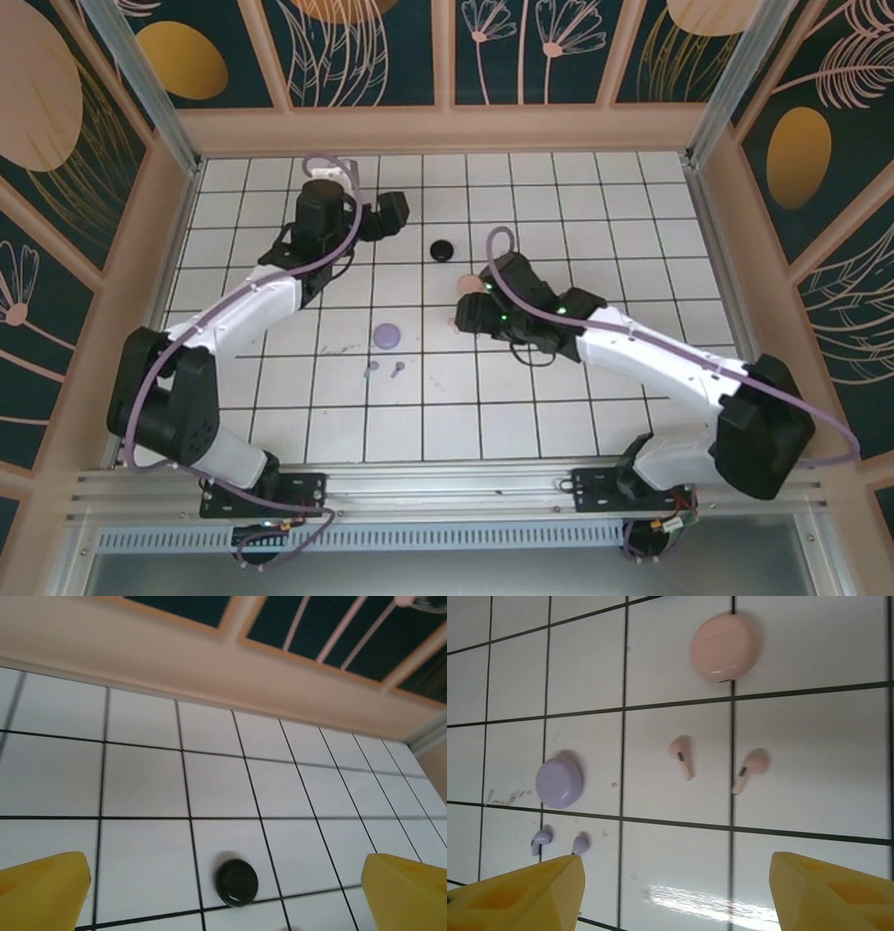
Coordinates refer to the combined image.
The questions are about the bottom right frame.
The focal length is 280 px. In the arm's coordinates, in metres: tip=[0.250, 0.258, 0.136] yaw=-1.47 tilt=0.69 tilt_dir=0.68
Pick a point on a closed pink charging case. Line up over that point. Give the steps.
Closed pink charging case: pixel (724, 648)
Where the gripper would land: (745, 826)
Error right in the picture ≈ -0.004 m
Error up in the picture ≈ 0.129 m
Picture right, in the arm's axes = (cos(yaw), sin(yaw)) = (cos(-1.47), sin(-1.47)) = (0.101, -0.995)
Picture up, in the arm's axes = (-sin(yaw), cos(yaw)) = (0.995, 0.101)
Move = error right · picture right + error up · picture up = -0.004 · (0.101, -0.995) + 0.129 · (0.995, 0.101) = (0.128, 0.017) m
Goal = tip + move = (0.250, 0.258) + (0.128, 0.017) = (0.378, 0.275) m
Length of the move = √(0.128² + 0.017²) = 0.129 m
Lined up to begin with (within 0.02 m)? 0.129 ≥ 0.02, so no
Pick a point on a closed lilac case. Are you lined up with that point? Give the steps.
Closed lilac case: pixel (558, 784)
Where the gripper would land: (745, 826)
Error right in the picture ≈ -0.165 m
Error up in the picture ≈ 0.036 m
Picture right, in the arm's axes = (cos(yaw), sin(yaw)) = (cos(-1.47), sin(-1.47)) = (0.101, -0.995)
Picture up, in the arm's axes = (-sin(yaw), cos(yaw)) = (0.995, 0.101)
Move = error right · picture right + error up · picture up = -0.165 · (0.101, -0.995) + 0.036 · (0.995, 0.101) = (0.019, 0.168) m
Goal = tip + move = (0.250, 0.258) + (0.019, 0.168) = (0.269, 0.426) m
Length of the move = √(0.019² + 0.168²) = 0.169 m
Lined up (within 0.02 m)? 0.169 ≥ 0.02, so no
